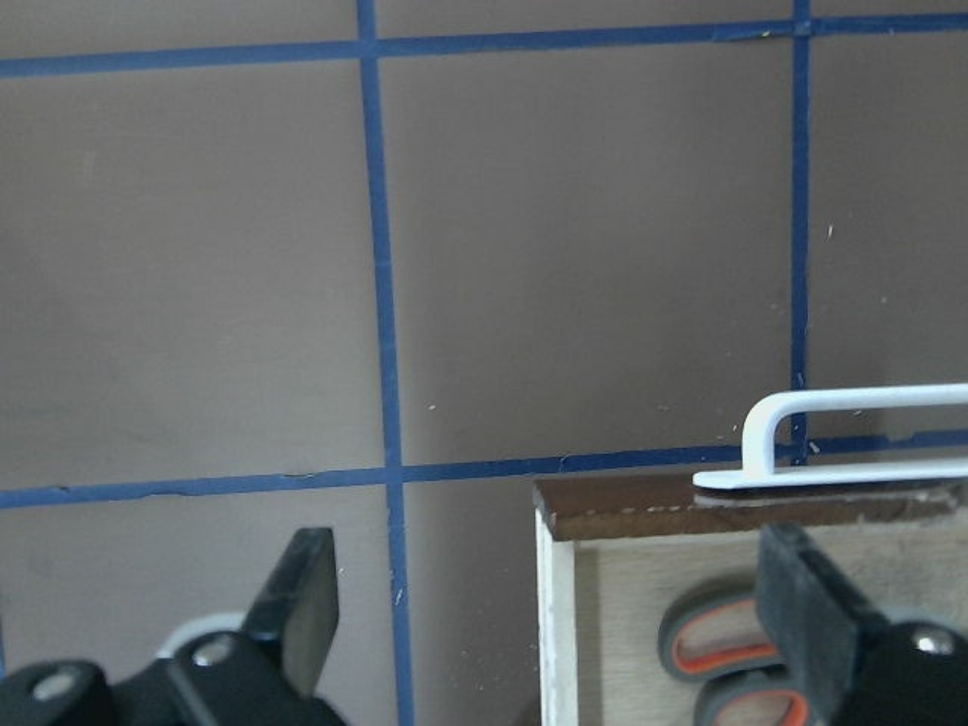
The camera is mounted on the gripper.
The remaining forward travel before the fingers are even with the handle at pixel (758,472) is 4.2in.
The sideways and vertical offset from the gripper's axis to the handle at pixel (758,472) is 3.3in right and 1.0in down.
